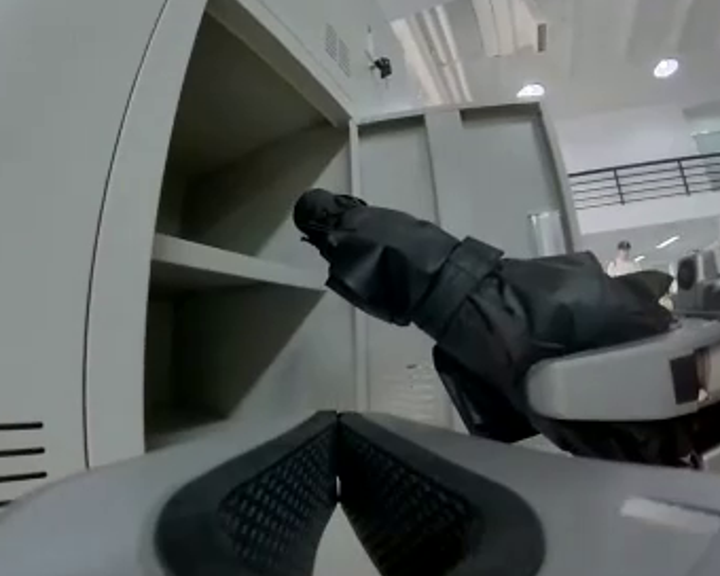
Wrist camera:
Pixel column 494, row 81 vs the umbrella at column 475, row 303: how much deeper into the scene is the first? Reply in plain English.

Pixel column 494, row 81 is 405.4 centimeters farther back.

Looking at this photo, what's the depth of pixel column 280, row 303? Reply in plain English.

About 44.1 centimeters from the camera.

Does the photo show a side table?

no

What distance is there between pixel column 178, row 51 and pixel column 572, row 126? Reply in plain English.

Roughly 621.1 centimeters.

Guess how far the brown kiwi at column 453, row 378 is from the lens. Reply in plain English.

I can't find the brown kiwi in this picture.

